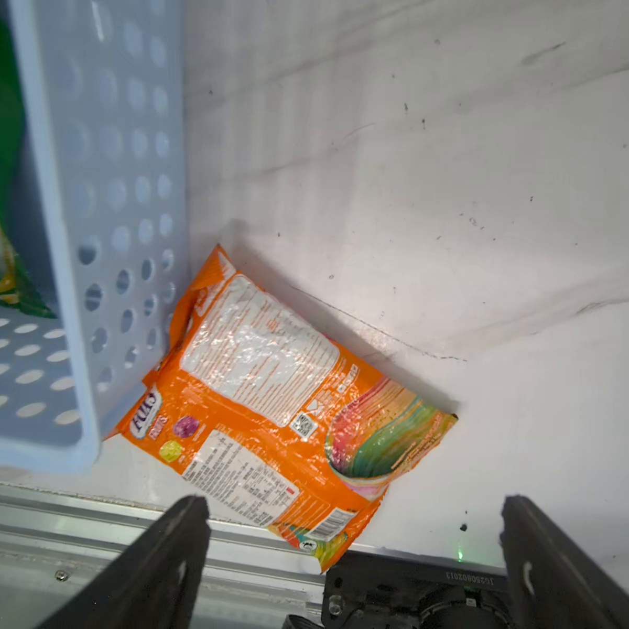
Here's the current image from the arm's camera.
[INFO] depth reading for the orange-edged bag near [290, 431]: 186 millimeters.
[INFO] hand lateral shift for the orange-edged bag: Left: 35 millimeters.
